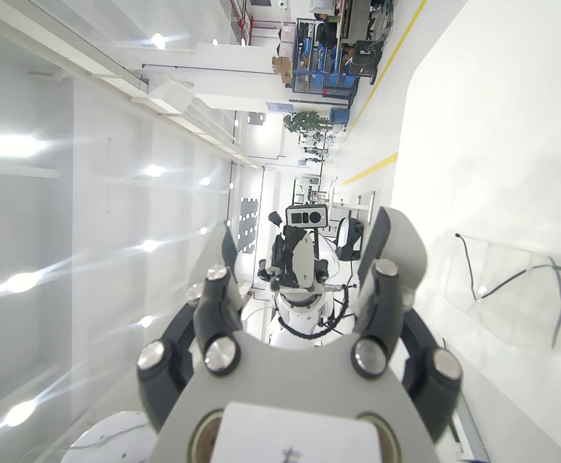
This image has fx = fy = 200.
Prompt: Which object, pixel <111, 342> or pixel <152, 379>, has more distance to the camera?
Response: Pixel <111, 342>

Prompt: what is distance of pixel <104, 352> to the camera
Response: 3.75 m

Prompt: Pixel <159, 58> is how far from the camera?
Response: 4.90 m

